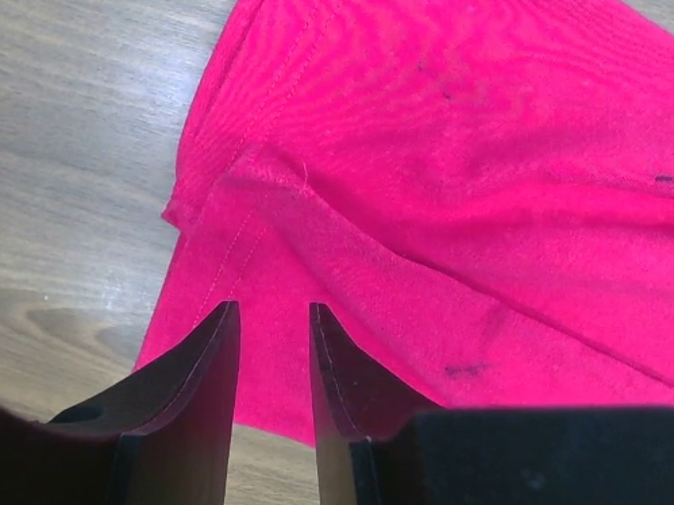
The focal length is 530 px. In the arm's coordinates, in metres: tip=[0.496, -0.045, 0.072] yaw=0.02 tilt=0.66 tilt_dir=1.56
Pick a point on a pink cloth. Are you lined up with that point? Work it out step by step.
Pink cloth: pixel (443, 143)
Where the gripper would land if lowered vertically: (276, 269)
Gap right in the image ≈ 0.060 m
Gap up in the image ≈ 0.046 m
Image right, in the arm's axes = (cos(yaw), sin(yaw)) = (cos(0.02), sin(0.02)) = (1.000, 0.020)
Image up, in the arm's axes = (-sin(yaw), cos(yaw)) = (-0.020, 1.000)
Move = gap right * image right + gap up * image up = 0.060 * (1.000, 0.020) + 0.046 * (-0.020, 1.000) = (0.059, 0.047) m
Goal = tip + move = (0.496, -0.045) + (0.059, 0.047) = (0.555, 0.002) m
Distance to move = sqrt(0.059^2 + 0.047^2) = 0.075 m
Lined up (within 0.02 m)? 0.075 >= 0.02, so no
